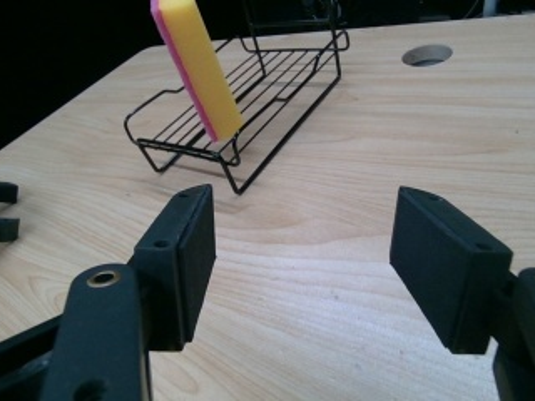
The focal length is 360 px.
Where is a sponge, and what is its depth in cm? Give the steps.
Position in the image: (199, 86)
Edge pixels: (179, 74), (216, 58)
Size in pixels = √((216 − 179)² + (74 − 58)²) = 40 px
True size ≈ 2.9 cm
Distance from the camera = focal length × true size ÷ size in pixels = 360 × 2.9 ÷ 40 = 26.1 cm
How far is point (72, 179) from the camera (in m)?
0.413
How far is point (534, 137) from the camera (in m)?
0.258
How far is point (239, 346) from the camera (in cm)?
20.9
